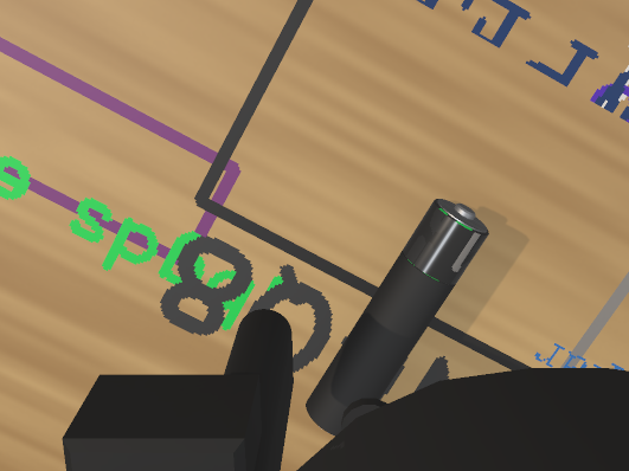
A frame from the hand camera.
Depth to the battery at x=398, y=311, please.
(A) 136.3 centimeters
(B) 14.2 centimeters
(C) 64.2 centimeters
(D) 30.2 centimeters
B

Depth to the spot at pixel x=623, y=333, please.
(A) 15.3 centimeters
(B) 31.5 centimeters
A

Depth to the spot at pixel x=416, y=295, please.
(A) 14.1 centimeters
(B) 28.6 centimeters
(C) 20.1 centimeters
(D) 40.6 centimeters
A

